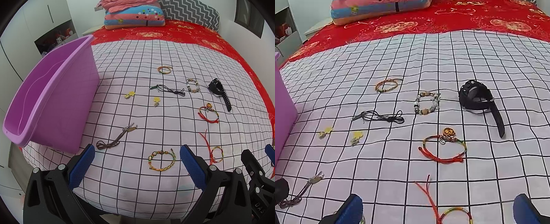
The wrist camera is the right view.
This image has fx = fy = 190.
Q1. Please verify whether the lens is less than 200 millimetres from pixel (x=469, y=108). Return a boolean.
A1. false

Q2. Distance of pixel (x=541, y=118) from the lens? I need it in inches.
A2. ~13.0 inches

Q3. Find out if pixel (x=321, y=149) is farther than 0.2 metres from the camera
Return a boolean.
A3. true

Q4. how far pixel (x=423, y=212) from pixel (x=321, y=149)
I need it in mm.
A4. ~251 millimetres

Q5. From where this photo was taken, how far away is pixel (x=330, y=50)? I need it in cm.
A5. ~80.4 centimetres

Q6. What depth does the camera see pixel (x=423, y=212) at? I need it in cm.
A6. ~24.2 centimetres

